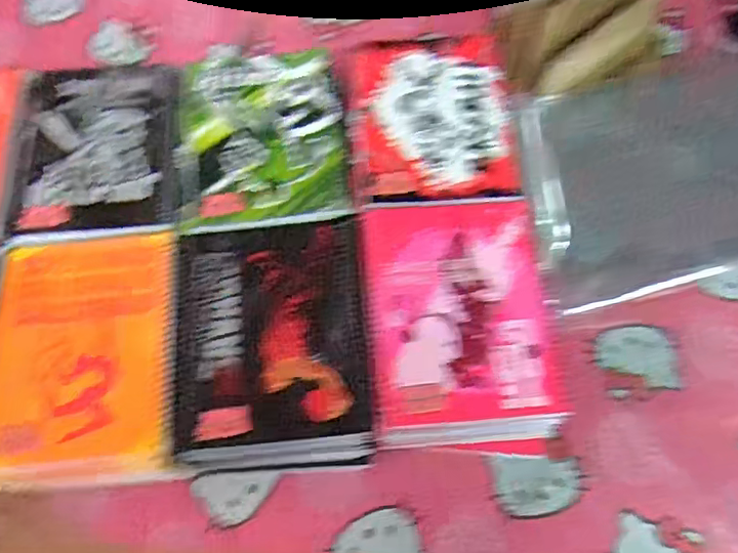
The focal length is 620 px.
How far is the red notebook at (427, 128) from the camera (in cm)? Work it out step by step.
Opposite edges: (354, 128), (512, 128)
Actual size ≈ 15.7 cm
Size in the image = 512 - 354 = 158 px
Distance = focal length · actual size / size in the image = 620 · 15.7 / 158 = 61.6 cm
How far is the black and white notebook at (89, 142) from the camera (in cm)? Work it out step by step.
Opposite edges: (5, 184), (177, 184)
Actual size ≈ 16.9 cm
Size in the image = 177 - 5 = 172 px
Distance = focal length · actual size / size in the image = 620 · 16.9 / 172 = 60.9 cm
